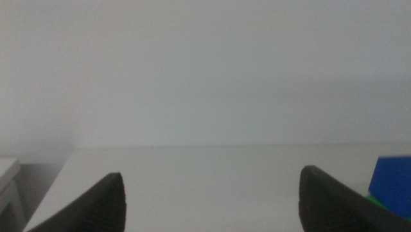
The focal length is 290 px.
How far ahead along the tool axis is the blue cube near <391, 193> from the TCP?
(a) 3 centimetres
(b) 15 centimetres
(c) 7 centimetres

b

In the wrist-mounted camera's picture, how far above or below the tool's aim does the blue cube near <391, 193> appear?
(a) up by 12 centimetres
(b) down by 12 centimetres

b

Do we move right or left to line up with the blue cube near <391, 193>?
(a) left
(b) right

b

